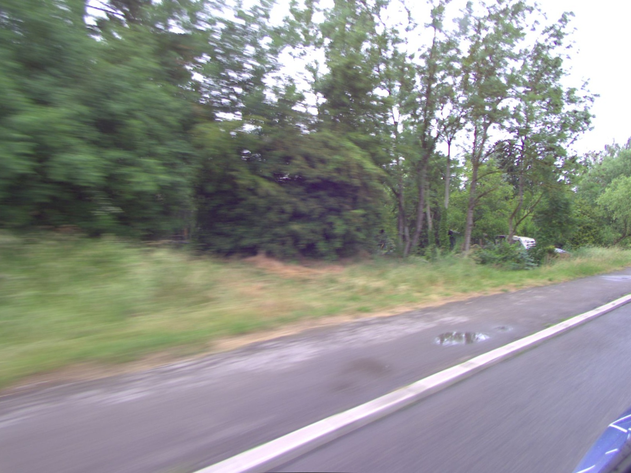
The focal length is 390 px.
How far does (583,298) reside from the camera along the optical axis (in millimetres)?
8748

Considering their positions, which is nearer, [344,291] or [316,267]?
[344,291]

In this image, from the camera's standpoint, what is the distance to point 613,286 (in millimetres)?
10961

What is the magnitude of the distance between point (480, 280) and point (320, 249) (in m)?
4.09

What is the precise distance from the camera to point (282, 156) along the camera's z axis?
9996 mm

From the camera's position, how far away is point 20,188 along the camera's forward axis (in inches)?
291

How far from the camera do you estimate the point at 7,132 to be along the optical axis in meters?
6.52

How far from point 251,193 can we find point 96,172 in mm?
3541

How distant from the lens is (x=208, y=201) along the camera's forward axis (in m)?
10.6

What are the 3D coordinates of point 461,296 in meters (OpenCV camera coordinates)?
(3.01, 1.20, 8.16)

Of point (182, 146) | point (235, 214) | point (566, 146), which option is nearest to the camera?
point (182, 146)

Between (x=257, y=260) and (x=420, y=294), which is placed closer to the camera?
(x=420, y=294)

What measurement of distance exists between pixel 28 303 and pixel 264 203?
560cm

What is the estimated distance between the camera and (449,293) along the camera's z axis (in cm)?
823

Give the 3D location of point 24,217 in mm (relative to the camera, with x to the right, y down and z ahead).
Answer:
(-5877, -374, 7777)

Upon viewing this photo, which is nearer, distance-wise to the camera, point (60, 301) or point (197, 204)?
point (60, 301)

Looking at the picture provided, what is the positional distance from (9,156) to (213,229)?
538 centimetres

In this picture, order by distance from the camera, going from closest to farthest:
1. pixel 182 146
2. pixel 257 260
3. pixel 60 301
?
pixel 60 301, pixel 182 146, pixel 257 260

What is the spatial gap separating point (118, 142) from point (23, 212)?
2.35 m

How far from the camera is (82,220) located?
7.95 metres

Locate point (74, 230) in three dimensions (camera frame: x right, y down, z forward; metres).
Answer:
(-4.79, -0.11, 7.68)

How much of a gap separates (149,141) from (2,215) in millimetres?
2929

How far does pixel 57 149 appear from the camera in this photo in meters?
6.67
